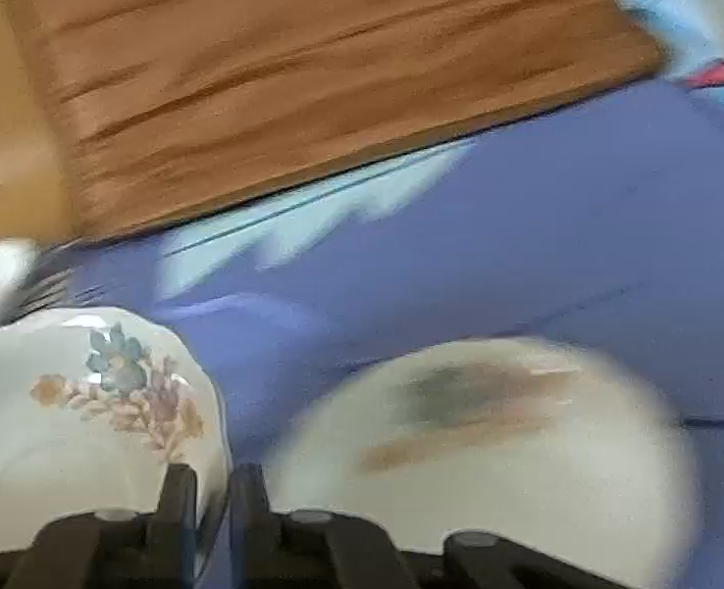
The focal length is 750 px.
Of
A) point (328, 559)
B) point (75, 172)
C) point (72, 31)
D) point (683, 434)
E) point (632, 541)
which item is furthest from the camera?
point (75, 172)

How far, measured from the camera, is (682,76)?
36.5 centimetres

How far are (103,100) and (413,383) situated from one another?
0.322 meters

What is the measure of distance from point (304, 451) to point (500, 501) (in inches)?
2.24

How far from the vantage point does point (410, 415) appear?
0.700 ft

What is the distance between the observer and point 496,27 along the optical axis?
1.488 ft

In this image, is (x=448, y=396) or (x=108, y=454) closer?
(x=108, y=454)

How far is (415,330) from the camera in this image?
27.6 cm

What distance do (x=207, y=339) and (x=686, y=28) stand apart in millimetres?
346

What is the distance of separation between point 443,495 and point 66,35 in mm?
368

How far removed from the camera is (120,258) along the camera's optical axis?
389mm

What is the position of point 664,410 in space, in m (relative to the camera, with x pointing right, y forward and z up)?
(0.094, 0.217, -0.034)

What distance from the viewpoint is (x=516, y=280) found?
0.926 ft

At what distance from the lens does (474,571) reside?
8.2 centimetres

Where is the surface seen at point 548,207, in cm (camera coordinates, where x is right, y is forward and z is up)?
(7.9, 31.1, 3.6)

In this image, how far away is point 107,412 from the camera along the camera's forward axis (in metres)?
0.176

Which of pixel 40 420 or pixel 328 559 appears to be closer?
pixel 328 559

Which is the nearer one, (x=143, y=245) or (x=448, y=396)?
(x=448, y=396)

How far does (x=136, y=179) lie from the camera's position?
0.442 metres

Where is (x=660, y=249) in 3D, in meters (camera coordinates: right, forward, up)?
(0.114, 0.272, 0.017)

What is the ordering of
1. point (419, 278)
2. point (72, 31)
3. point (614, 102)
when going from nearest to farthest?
point (419, 278), point (614, 102), point (72, 31)

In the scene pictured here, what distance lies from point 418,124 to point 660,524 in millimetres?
267
